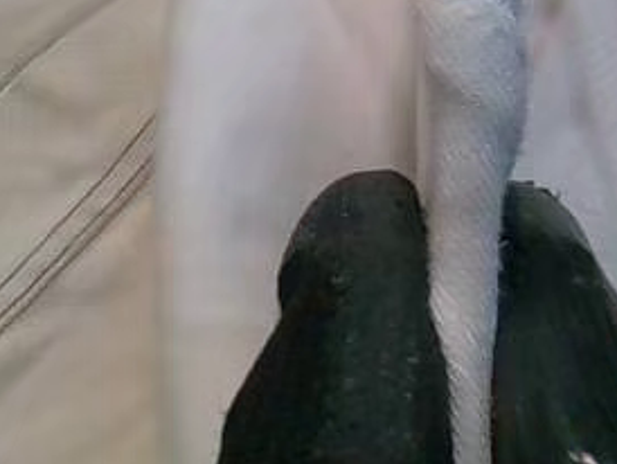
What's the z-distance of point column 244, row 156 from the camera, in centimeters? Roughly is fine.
about 12 centimeters
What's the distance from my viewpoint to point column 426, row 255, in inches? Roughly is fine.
about 3 inches
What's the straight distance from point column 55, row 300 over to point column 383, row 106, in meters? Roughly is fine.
about 0.17 meters
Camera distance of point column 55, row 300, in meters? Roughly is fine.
about 0.25 meters
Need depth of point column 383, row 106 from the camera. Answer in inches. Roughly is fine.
about 4 inches
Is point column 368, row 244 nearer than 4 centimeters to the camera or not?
no
